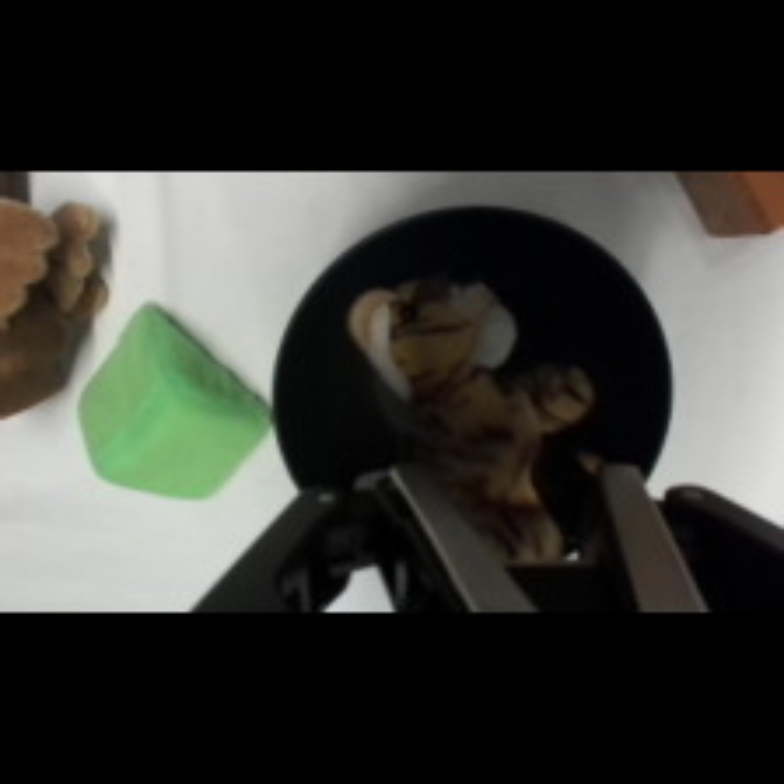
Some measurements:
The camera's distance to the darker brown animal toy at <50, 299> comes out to two hundred twenty-four millimetres.
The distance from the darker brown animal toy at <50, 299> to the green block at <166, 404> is eighty-seven millimetres.
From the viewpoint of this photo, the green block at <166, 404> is two hundred fourteen millimetres away.
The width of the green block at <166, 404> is ninety-seven millimetres.
